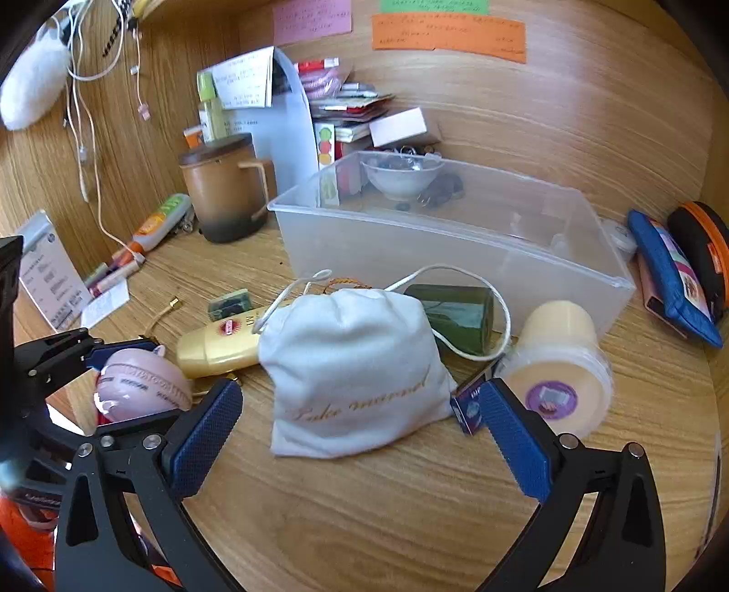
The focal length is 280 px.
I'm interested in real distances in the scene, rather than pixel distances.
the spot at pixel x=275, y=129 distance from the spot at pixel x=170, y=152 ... 185 mm
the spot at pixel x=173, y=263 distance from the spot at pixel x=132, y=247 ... 85 mm
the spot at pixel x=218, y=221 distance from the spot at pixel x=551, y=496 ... 335 mm
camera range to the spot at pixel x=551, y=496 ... 43 mm
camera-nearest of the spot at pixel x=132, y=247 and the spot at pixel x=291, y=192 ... the spot at pixel x=291, y=192
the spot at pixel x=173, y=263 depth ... 281 mm
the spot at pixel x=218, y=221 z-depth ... 273 mm
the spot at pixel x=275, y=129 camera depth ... 297 mm
